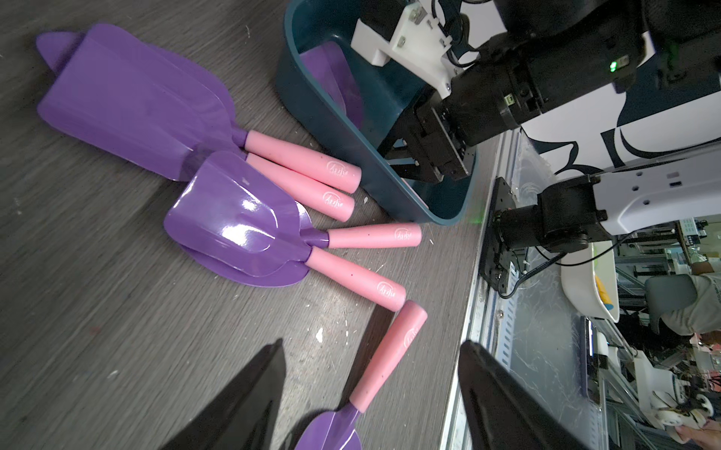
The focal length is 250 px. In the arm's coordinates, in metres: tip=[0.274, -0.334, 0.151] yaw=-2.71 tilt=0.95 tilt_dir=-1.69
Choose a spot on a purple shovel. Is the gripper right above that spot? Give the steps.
Purple shovel: at (329, 433)
Going straight down, the gripper lands at: (267, 327)
Error right in the picture ~ 0.057 m
Error up in the picture ~ -0.079 m
Picture right, in the arm's axes = (cos(yaw), sin(yaw)) = (cos(-2.71), sin(-2.71)) = (-0.908, -0.418)
Picture up, in the arm's axes = (-sin(yaw), cos(yaw)) = (0.418, -0.908)
Move = error right * picture right + error up * picture up = 0.057 * (-0.908, -0.418) + (-0.079) * (0.418, -0.908) = (-0.085, 0.048) m
Target = tip + move = (0.274, -0.334) + (-0.085, 0.048) = (0.189, -0.286) m
Length of the move = sqrt((-0.085)**2 + 0.048**2) = 0.098 m
Lined up (within 0.02 m)? 0.098 >= 0.02, so no
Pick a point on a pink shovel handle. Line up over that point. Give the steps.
Pink shovel handle: at (411, 317)
Going straight down, the gripper lands at: (267, 327)
Error right in the picture ~ 0.127 m
Error up in the picture ~ 0.004 m
Picture right, in the arm's axes = (cos(yaw), sin(yaw)) = (cos(-2.71), sin(-2.71)) = (-0.908, -0.418)
Picture up, in the arm's axes = (-sin(yaw), cos(yaw)) = (0.418, -0.908)
Move = error right * picture right + error up * picture up = 0.127 * (-0.908, -0.418) + 0.004 * (0.418, -0.908) = (-0.114, -0.057) m
Target = tip + move = (0.274, -0.334) + (-0.114, -0.057) = (0.160, -0.391) m
Length of the move = sqrt((-0.114)**2 + (-0.057)**2) = 0.127 m
Lined up to begin with (within 0.02 m)? 0.127 >= 0.02, so no
